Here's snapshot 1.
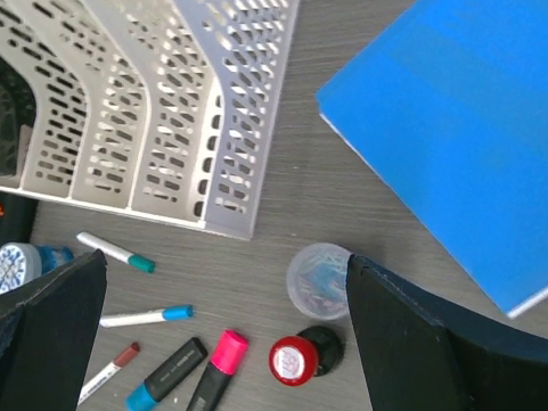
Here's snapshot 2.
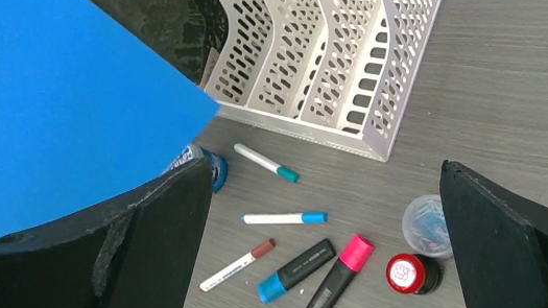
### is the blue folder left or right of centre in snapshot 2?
left

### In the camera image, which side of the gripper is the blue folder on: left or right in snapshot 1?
right

